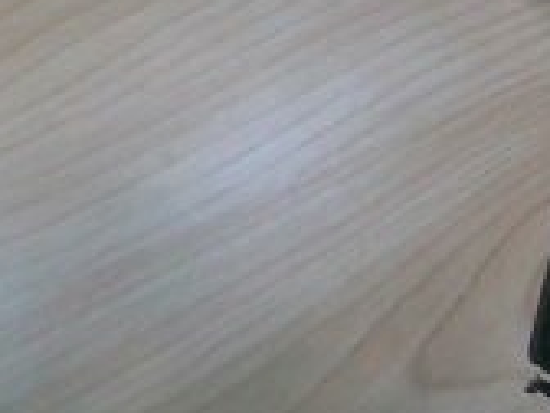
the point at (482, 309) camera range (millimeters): 147
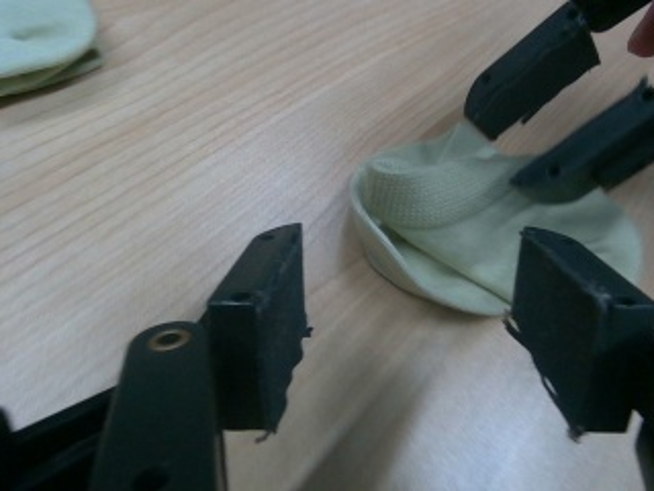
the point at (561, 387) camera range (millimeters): 74
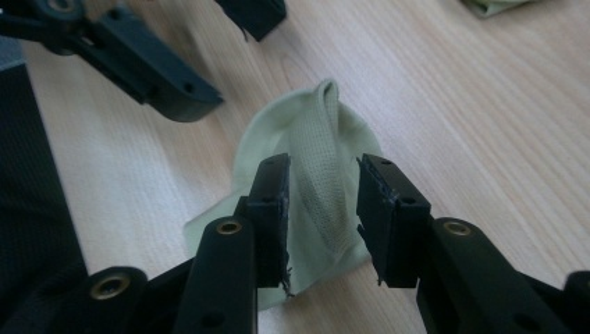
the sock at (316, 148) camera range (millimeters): 101
